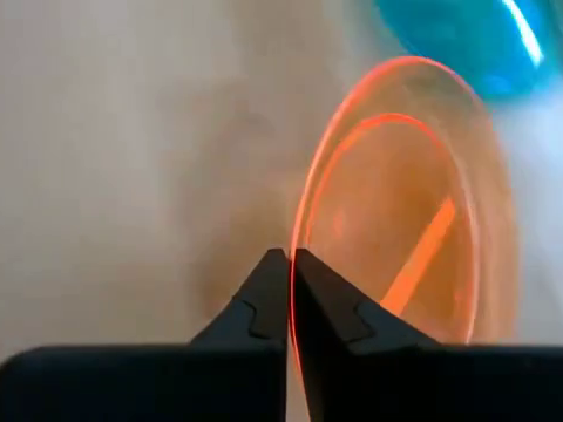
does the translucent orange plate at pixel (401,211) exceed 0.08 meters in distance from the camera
Yes.
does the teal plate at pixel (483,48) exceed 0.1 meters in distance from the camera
Yes.
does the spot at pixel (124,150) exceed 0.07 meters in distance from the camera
Yes.
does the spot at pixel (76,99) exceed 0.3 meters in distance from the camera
No.
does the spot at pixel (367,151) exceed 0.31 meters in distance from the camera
No.
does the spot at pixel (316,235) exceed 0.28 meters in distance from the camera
No.
